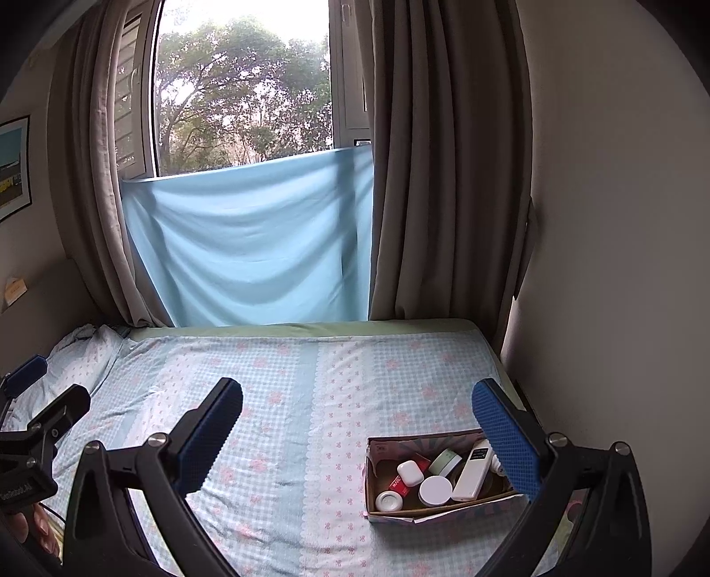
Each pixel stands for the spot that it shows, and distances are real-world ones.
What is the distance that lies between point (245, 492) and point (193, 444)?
60.2cm

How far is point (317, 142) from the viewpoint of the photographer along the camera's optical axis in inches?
36.18

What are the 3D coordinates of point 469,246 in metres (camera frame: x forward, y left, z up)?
(0.904, -0.409, 0.204)

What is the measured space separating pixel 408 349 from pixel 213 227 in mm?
933

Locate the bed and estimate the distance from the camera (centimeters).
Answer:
(283, 400), 72.3 centimeters

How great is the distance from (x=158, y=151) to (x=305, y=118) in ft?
2.37

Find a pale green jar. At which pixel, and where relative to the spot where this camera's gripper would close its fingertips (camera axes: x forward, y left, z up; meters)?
(444, 462), offset (0.348, -0.185, -0.294)

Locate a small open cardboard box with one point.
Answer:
[439, 511]

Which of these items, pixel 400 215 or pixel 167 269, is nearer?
pixel 400 215

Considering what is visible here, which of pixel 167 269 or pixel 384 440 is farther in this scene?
pixel 167 269

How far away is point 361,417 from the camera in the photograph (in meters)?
0.67

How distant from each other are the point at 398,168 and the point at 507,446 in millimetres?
810

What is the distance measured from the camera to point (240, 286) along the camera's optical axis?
3.868ft

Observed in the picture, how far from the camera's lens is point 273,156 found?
93.8cm

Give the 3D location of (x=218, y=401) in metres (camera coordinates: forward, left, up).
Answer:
(0.091, 0.053, -0.038)

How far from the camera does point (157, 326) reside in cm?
109.3

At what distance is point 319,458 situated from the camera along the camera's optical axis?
571mm

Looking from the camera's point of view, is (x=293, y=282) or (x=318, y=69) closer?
(x=318, y=69)

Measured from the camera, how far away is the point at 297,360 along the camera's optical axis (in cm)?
85.6

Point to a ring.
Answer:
[389,502]

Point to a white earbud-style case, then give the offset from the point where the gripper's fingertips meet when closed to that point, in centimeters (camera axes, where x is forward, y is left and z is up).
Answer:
[410, 472], offset (34.1, -11.1, -30.5)

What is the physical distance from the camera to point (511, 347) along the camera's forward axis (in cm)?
97.2
